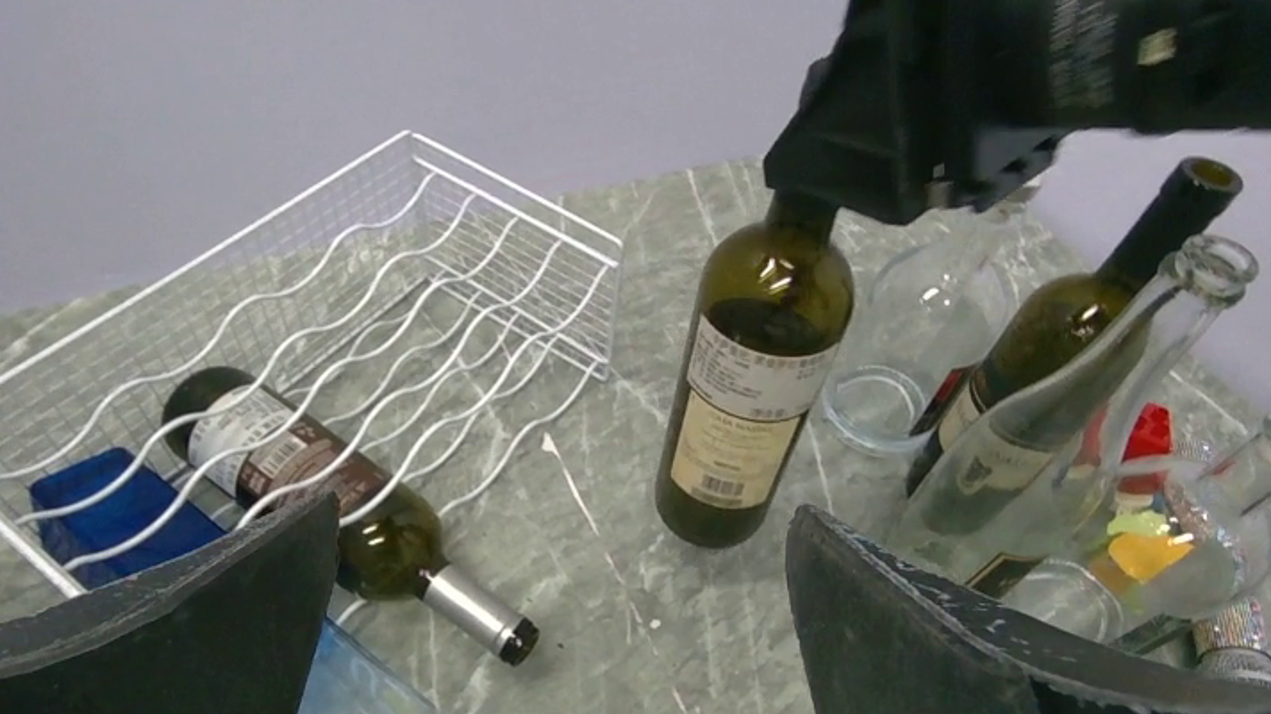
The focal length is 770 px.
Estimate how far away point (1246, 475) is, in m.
0.381
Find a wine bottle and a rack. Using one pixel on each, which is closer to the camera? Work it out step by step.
Wine bottle: pixel (1075, 306), depth ≈ 43.1 cm
Rack: pixel (407, 300), depth ≈ 68.3 cm
Depths: 43.1 < 68.3
Closer: wine bottle
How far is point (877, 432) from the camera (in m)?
0.621
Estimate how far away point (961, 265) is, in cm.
50.0
